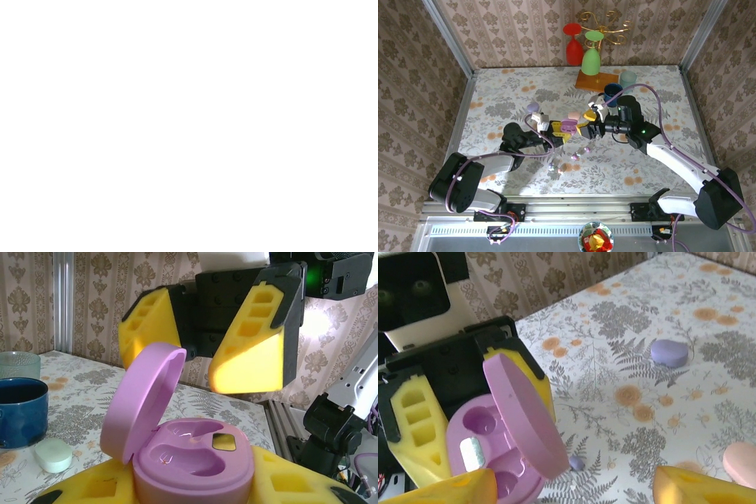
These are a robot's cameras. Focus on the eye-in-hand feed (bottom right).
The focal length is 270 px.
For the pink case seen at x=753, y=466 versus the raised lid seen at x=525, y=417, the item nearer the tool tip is the raised lid.
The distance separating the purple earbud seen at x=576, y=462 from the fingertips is 26.4 cm.
